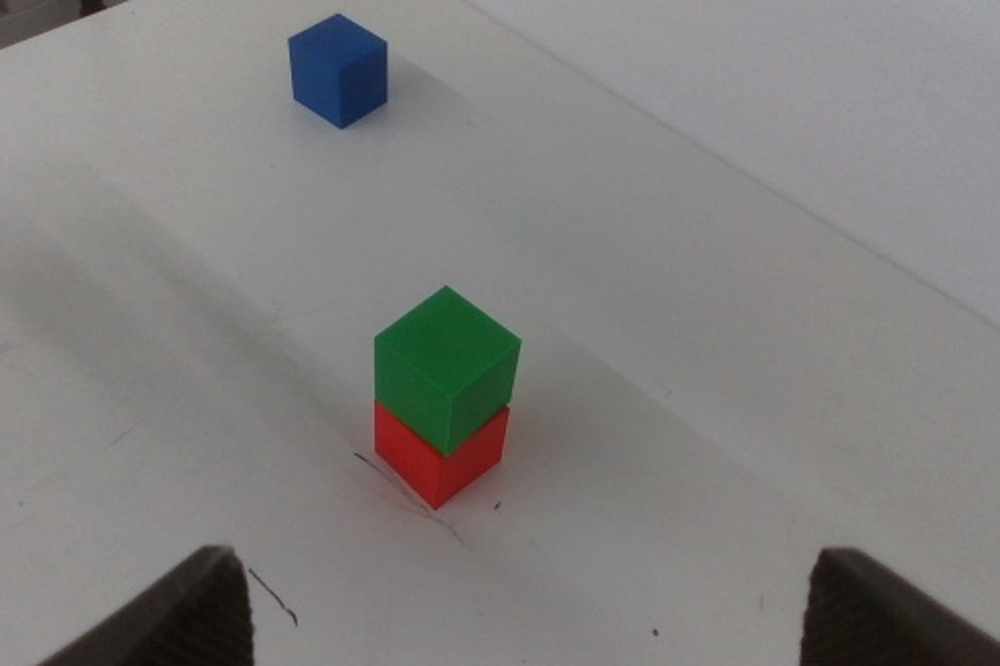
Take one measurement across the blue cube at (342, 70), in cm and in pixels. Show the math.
True span ≈ 6.7 cm
Opposite edges: (293, 75), (386, 66)
Span in pixels = sqrt((386 - 293)^2 + (75 - 66)^2) = 93 px
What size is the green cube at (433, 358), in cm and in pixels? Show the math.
True span ≈ 6.7 cm
Opposite edges: (392, 324), (497, 410)
Span in pixels = sqrt((497 - 392)^2 + (410 - 324)^2) = 136 px
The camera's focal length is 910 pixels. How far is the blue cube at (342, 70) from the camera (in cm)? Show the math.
Depth = focal length * true span / span in pixels = 910 * 6.7 / 93 = 65.6 cm
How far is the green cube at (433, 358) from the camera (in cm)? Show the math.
Depth = focal length * true span / span in pixels = 910 * 6.7 / 136 = 44.8 cm
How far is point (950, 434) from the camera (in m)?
0.548
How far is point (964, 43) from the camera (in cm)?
53.6
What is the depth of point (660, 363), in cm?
56.4
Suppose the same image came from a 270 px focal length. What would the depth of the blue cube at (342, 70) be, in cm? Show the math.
Depth = focal length * true span / span in pixels = 270 * 6.7 / 93 = 19.5 cm
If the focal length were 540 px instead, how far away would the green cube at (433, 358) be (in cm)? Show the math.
Depth = focal length * true span / span in pixels = 540 * 6.7 / 136 = 26.6 cm
